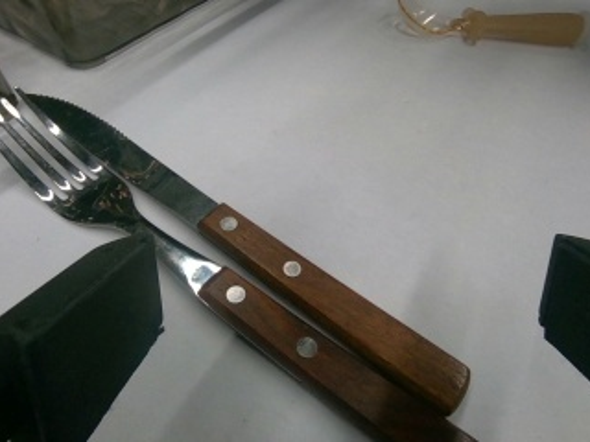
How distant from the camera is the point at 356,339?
11.6 centimetres

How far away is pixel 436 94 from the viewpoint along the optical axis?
208mm

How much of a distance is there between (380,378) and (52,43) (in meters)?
0.202

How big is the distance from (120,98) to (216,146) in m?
0.054

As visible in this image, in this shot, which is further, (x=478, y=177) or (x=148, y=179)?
(x=478, y=177)

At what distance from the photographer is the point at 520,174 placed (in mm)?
177

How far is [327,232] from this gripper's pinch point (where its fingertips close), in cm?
3.8

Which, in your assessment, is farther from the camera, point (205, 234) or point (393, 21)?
point (393, 21)

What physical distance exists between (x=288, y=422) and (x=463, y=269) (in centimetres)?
8.2

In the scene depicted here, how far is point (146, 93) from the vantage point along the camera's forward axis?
18.8 cm

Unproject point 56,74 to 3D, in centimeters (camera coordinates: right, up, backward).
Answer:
(-11.2, 6.9, -19.1)

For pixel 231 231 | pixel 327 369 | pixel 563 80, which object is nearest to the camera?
pixel 327 369

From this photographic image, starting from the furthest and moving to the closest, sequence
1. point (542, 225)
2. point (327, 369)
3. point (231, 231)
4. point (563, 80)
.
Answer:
point (563, 80) → point (542, 225) → point (231, 231) → point (327, 369)

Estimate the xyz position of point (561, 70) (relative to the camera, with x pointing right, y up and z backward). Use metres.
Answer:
(0.162, 0.092, -0.234)

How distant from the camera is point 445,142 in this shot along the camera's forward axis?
0.185m

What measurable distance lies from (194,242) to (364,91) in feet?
0.393

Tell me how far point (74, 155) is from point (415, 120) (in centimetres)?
15.1

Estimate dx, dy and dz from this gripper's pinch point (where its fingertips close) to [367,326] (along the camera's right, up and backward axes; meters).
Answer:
(0.006, -0.025, -0.006)

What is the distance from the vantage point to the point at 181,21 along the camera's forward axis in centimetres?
22.8

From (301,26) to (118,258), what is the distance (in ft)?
0.677

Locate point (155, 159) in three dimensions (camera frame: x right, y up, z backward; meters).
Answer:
(-0.055, 0.024, -0.159)

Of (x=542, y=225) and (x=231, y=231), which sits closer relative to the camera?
(x=231, y=231)

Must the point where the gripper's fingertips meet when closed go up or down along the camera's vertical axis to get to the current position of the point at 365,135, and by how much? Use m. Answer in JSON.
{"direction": "up", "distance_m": 0.046}

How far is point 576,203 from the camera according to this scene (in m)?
0.169

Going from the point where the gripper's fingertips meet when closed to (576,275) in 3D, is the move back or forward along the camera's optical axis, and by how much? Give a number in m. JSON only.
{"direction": "back", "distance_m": 0.036}

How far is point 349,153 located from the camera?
0.175 metres

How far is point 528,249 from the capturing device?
15.2 centimetres
